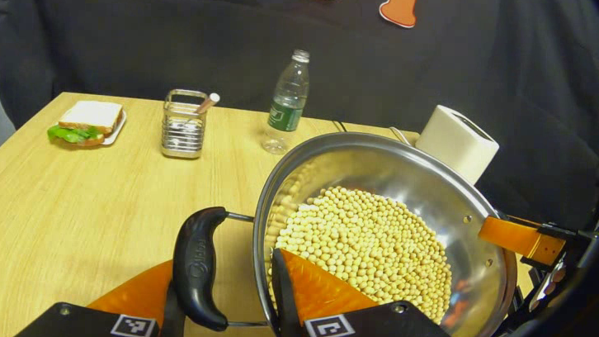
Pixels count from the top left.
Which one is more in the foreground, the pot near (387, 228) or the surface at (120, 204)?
It's the pot near (387, 228).
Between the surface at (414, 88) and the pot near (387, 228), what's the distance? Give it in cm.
About 85.3 cm, straight-line.
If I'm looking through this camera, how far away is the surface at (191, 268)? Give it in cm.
10.6 cm.
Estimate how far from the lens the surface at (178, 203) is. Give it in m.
0.352 m from the camera.
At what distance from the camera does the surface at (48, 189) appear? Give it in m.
Maybe 0.256 m.
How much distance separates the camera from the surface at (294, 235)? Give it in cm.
Around 20.3 cm.
